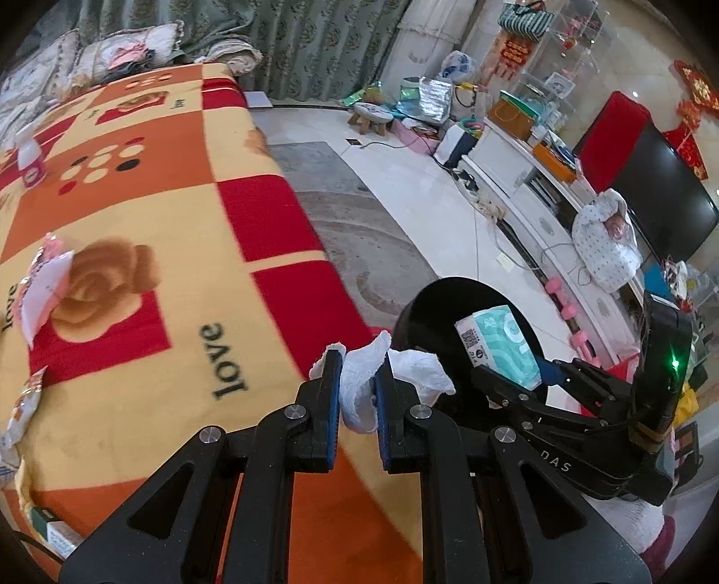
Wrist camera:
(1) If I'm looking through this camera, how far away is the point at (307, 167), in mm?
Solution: 1155mm.
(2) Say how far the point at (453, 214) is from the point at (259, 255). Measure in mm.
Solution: 1284mm
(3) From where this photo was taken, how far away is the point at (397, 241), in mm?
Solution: Depth: 1041mm.
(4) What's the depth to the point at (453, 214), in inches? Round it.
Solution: Roughly 52in.
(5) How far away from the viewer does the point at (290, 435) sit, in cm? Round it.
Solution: It's roughly 7cm from the lens.
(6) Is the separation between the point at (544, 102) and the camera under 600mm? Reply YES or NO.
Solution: NO
